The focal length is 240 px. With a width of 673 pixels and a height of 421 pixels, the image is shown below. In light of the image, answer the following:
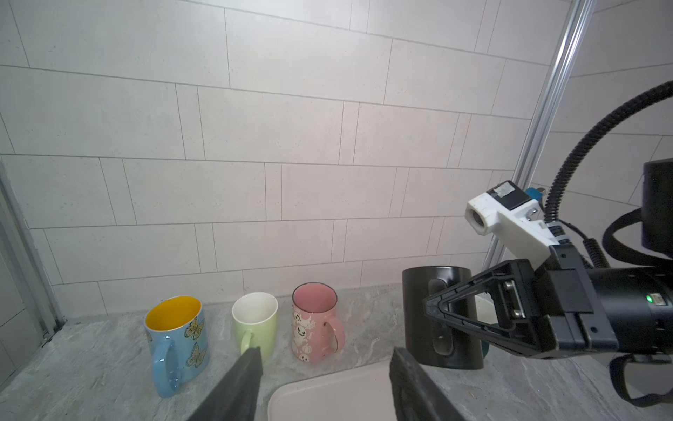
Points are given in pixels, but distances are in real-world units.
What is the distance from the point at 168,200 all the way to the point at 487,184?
85.7 cm

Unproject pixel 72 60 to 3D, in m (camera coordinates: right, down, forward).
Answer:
(-0.430, -0.262, 0.400)

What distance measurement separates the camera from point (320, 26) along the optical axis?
46.9cm

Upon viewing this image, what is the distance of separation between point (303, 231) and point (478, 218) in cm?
42.8

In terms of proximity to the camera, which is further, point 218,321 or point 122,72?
point 218,321

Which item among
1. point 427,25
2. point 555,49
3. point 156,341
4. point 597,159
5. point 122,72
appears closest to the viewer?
point 156,341

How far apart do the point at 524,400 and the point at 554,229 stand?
38.8cm

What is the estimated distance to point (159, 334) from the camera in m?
0.357

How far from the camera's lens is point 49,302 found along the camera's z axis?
1.647 feet

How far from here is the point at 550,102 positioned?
0.632m

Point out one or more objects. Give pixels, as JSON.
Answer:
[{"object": "black mug", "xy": [419, 291]}]

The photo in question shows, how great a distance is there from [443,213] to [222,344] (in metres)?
0.660

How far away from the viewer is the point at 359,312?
0.594 metres

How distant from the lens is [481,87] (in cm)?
59.6

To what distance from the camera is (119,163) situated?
466mm

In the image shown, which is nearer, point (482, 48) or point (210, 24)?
point (210, 24)

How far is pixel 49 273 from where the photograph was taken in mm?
496

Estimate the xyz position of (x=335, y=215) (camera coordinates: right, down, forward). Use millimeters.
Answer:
(28, -19, 623)
